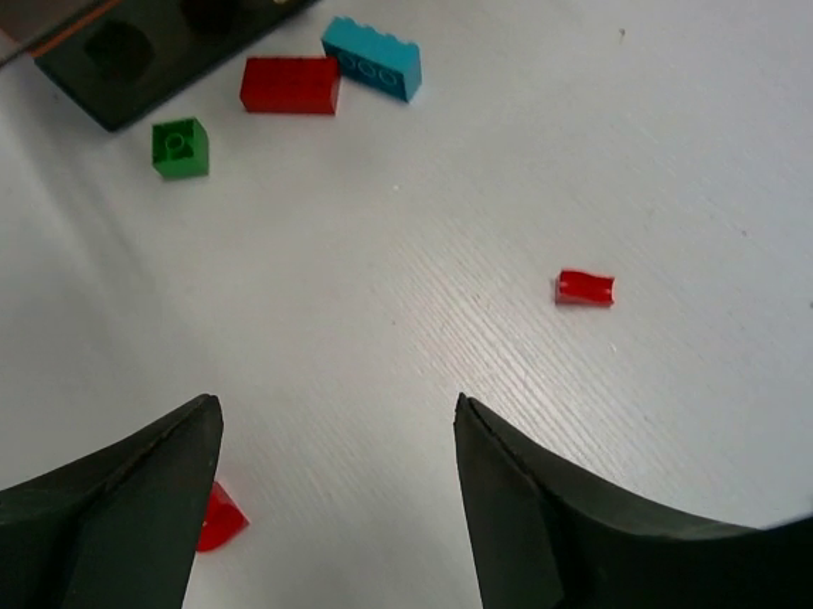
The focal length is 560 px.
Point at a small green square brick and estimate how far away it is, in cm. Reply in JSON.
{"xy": [179, 149], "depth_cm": 37.0}
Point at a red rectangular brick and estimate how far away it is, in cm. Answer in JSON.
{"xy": [291, 85], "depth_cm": 37.0}
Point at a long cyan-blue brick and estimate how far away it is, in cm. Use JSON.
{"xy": [373, 58], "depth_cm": 35.0}
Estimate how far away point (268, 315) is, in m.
0.359
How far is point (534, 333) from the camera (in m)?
0.330
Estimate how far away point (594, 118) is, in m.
0.350
